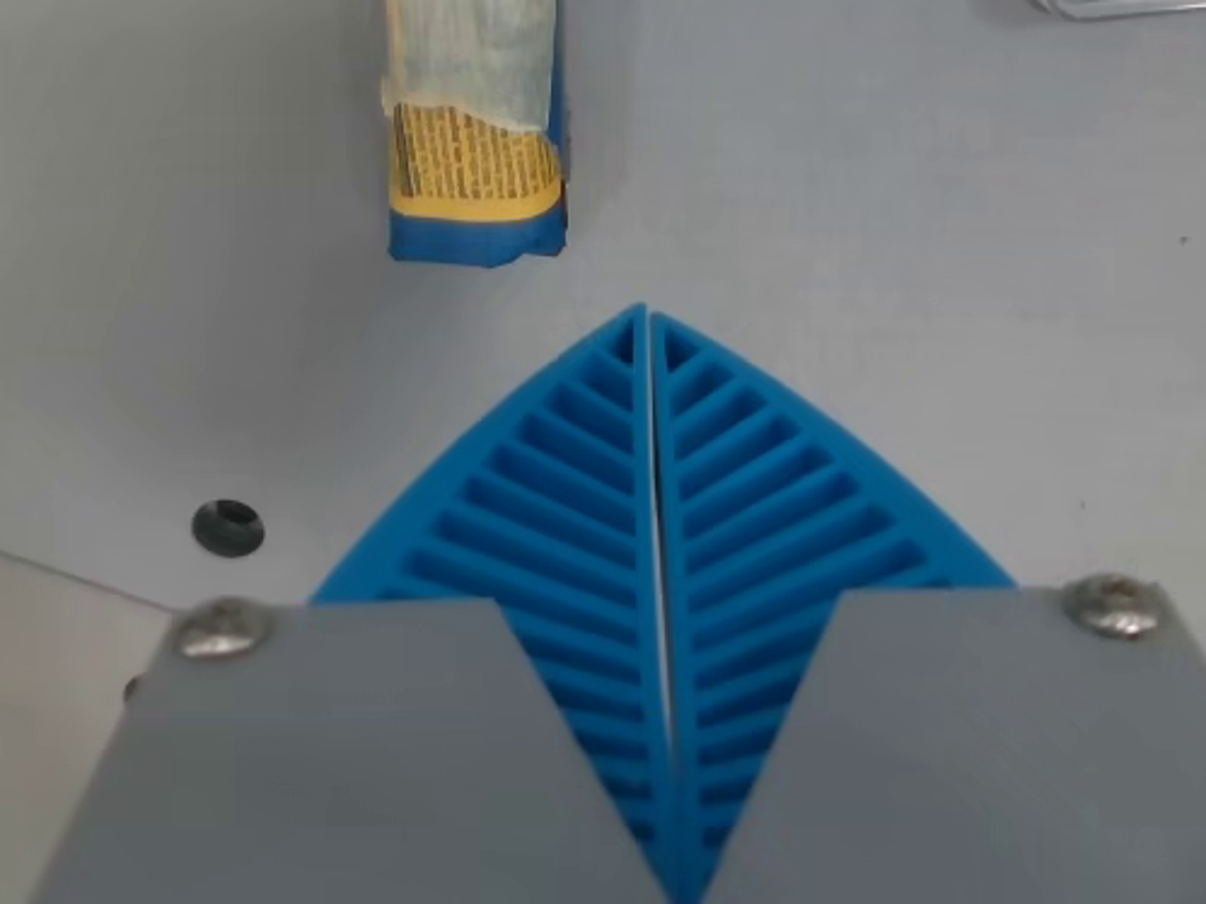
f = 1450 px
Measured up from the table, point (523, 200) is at 26 mm.
